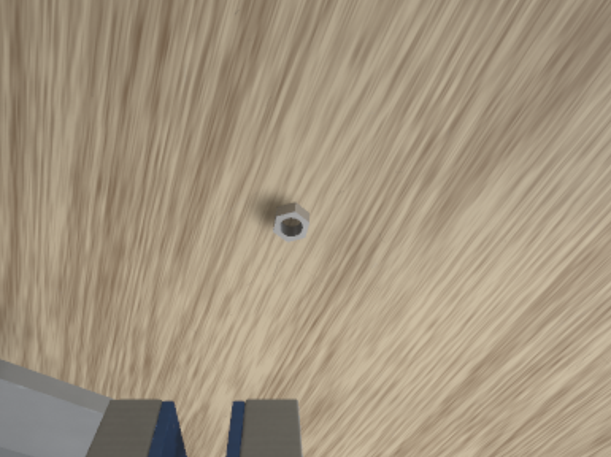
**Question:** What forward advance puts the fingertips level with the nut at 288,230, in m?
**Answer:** 0.109 m more.

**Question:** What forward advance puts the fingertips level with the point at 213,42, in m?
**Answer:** 0.107 m more.

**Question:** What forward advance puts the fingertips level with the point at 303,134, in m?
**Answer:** 0.109 m more.

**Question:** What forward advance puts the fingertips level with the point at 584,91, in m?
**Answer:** 0.106 m more.

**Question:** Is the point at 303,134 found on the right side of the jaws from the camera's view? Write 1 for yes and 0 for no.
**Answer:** 1

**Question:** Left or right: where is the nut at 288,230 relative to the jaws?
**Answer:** Right, I think.

